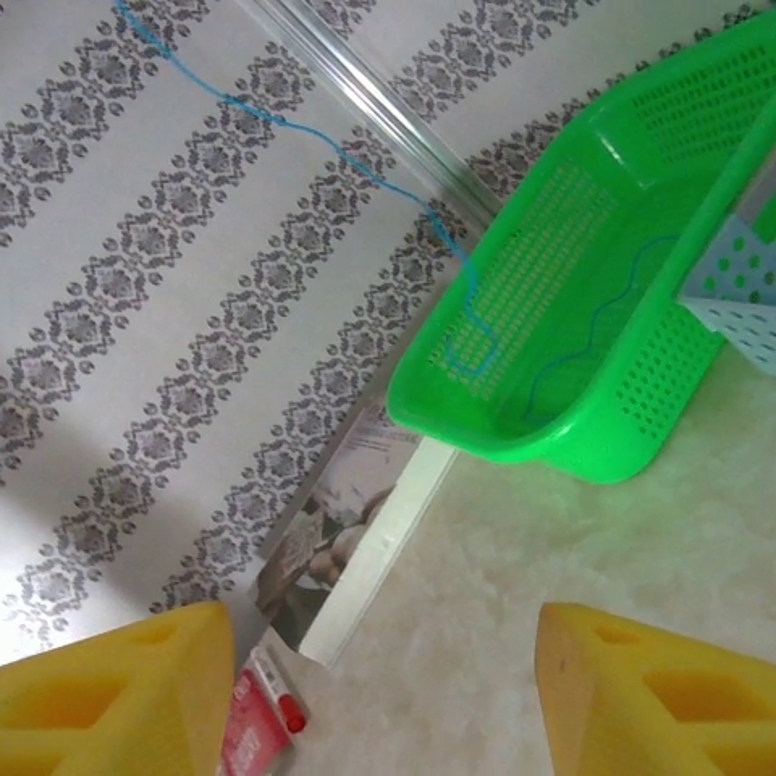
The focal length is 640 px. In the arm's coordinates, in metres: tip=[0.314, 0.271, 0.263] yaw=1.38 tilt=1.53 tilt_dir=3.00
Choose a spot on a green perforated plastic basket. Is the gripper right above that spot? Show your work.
Green perforated plastic basket: pixel (592, 445)
Going straight down, the gripper lands: right of the picture
Error right in the picture ≈ -0.014 m
Error up in the picture ≈ 0.250 m
Picture right, in the arm's axes = (cos(yaw), sin(yaw)) = (cos(1.38), sin(1.38)) = (0.190, 0.982)
Picture up, in the arm's axes = (-sin(yaw), cos(yaw)) = (-0.982, 0.190)
Move = error right × picture right + error up × picture up = -0.014 × (0.190, 0.982) + 0.250 × (-0.982, 0.190) = (-0.248, 0.034) m
New position = tip + move = (0.314, 0.271) + (-0.248, 0.034) = (0.066, 0.305) m
Length of the move = √((-0.248)² + 0.034²) = 0.250 m
Lined up (within 0.02 m)? 0.250 ≥ 0.02, so no
